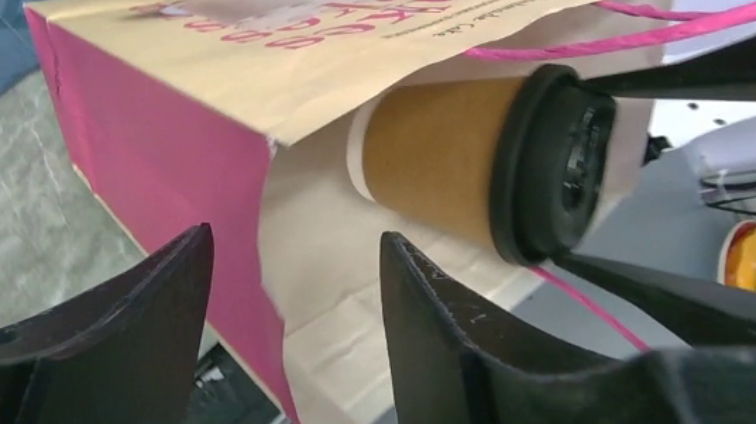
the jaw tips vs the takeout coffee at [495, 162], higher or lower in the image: lower
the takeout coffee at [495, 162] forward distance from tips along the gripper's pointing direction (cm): 6
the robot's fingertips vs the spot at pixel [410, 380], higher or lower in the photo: higher
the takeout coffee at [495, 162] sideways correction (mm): 74 right
